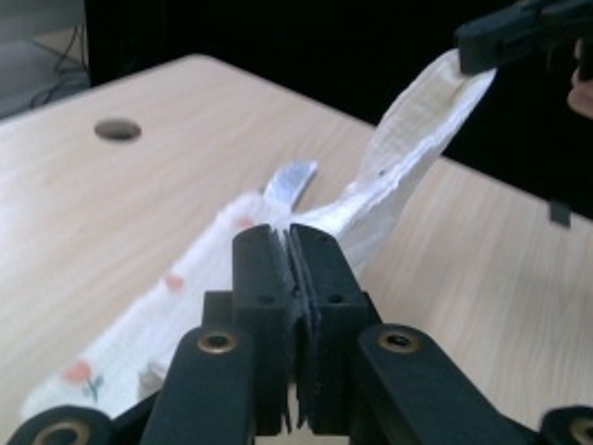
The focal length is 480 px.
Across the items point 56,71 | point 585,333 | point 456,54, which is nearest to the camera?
point 456,54

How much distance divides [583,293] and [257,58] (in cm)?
85.4

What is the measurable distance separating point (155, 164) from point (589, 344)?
402 millimetres

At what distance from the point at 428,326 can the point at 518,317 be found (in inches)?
3.43

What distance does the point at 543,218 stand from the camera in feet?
1.81

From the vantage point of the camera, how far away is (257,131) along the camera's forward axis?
0.55m

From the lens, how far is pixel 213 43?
1135mm

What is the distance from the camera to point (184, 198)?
427 mm

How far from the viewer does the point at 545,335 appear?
1.328ft

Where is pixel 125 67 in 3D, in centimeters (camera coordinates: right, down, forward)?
(-47.5, -42.9, 128.7)

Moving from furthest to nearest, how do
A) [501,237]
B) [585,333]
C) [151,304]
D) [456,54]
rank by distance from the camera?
1. [501,237]
2. [585,333]
3. [151,304]
4. [456,54]

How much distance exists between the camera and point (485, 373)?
0.36 meters

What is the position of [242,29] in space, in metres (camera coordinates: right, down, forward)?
(-0.125, -0.435, 1.088)

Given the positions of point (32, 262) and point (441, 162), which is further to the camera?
point (441, 162)

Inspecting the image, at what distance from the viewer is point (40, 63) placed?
6.179 feet

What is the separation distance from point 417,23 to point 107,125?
2.178 feet

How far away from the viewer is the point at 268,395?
76mm

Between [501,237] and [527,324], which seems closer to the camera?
[527,324]

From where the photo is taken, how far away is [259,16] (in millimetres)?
1057

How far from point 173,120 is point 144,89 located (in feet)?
0.26

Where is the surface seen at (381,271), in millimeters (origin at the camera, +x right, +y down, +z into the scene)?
(70, 41, 416)

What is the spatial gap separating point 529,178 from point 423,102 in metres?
0.89

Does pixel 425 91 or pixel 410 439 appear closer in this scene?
pixel 410 439
